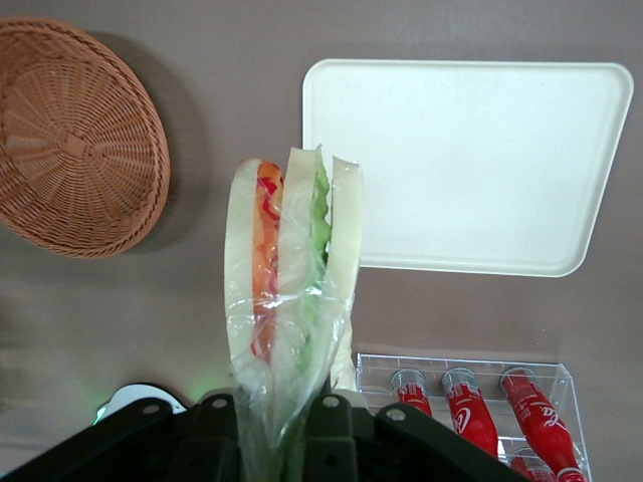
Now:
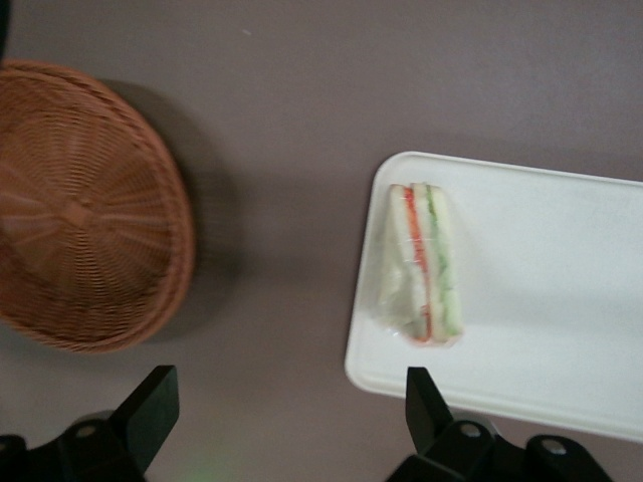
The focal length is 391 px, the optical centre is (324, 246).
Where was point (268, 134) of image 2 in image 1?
[217, 60]
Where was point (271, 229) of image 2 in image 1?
[231, 140]
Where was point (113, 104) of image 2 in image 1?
[91, 45]
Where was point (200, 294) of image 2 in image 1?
[182, 204]
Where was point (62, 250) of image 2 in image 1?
[68, 179]
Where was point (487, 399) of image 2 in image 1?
[419, 260]
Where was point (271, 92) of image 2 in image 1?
[214, 26]
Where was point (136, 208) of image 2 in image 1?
[121, 135]
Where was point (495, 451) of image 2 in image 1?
on the gripper
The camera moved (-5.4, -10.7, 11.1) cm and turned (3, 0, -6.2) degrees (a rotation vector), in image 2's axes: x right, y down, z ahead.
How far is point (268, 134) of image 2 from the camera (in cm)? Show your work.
Same point in image 1: (217, 60)
Lens distortion: small
Corrected for the turn = (217, 60) rotated by (-3, 0, 6.2) degrees = (239, 74)
Disparity in y = 74 - 134 = -60 px
Pixels from centre = 74 - 246 = -172 px
Depth = (focal length · move down - pixels from centre · move ahead) / disparity = (391 · (-10.7) - (-172) · 11.1) / (-60) = (-4183.7 - (-1909.2)) / (-60) = -2274.5 / (-60) = 37.9 cm
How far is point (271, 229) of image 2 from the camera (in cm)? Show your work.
Same point in image 1: (231, 140)
Lens distortion: small
Corrected for the turn = (231, 140) rotated by (-3, 0, 6.2) degrees = (243, 152)
Disparity in y = 152 - 229 = -77 px
Pixels from centre = 152 - 246 = -94 px
Depth = (focal length · move down - pixels from centre · move ahead) / disparity = (391 · (-10.7) - (-94) · 11.1) / (-77) = (-4183.7 - (-1043.4)) / (-77) = -3140.3 / (-77) = 40.8 cm
